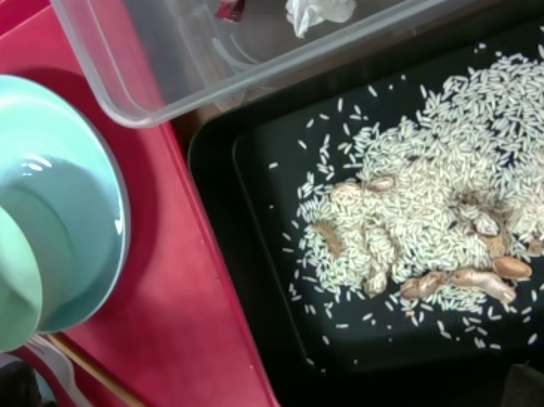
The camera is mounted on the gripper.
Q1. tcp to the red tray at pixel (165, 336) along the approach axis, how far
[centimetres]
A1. 20.0 cm along the approach axis.

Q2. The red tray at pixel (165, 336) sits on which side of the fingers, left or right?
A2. My answer: left.

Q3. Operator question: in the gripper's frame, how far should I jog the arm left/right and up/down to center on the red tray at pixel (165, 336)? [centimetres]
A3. Move the gripper 7.4 cm left and 15.1 cm down.

